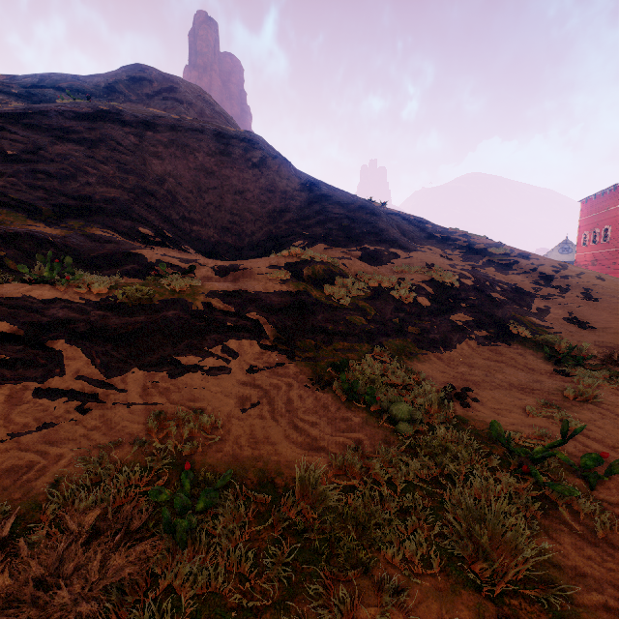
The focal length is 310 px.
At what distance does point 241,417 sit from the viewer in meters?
3.90

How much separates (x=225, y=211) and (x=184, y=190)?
6.07 feet

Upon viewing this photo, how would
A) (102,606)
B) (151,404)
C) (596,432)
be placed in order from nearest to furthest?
(102,606), (151,404), (596,432)

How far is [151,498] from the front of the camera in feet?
8.14

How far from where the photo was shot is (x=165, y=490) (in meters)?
2.57

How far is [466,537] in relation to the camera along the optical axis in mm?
2275

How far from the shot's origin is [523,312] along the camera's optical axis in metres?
10.0

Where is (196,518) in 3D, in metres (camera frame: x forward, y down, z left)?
(2.40, 1.62, 0.87)

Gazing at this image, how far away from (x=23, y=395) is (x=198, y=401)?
1893 millimetres

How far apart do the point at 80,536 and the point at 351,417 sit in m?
3.01

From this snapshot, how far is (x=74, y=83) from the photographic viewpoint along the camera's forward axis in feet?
73.8

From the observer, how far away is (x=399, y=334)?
24.8ft

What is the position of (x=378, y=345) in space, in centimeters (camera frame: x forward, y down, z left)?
(630, 74, -141)

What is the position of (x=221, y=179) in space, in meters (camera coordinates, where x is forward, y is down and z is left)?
(14.40, -6.05, 4.07)

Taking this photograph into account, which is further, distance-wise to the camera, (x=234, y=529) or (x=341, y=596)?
(x=234, y=529)

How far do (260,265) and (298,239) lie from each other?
5.46 meters

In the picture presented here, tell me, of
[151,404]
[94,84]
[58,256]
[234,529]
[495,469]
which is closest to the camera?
[234,529]

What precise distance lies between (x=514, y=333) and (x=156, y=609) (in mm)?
9885

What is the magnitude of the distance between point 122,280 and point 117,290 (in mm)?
1184

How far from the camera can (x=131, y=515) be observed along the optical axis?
8.14ft

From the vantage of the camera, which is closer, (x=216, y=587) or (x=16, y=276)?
(x=216, y=587)

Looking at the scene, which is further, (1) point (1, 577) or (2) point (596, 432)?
(2) point (596, 432)

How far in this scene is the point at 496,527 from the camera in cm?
225
